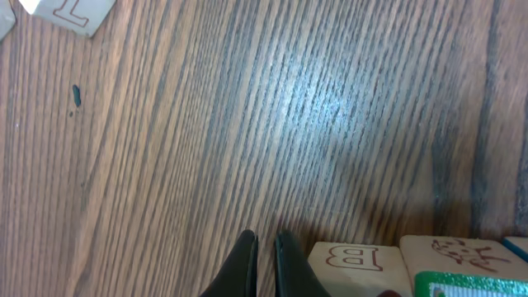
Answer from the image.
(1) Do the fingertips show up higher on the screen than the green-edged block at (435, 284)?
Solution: yes
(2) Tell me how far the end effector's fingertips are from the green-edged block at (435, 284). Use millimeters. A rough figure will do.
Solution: about 52mm
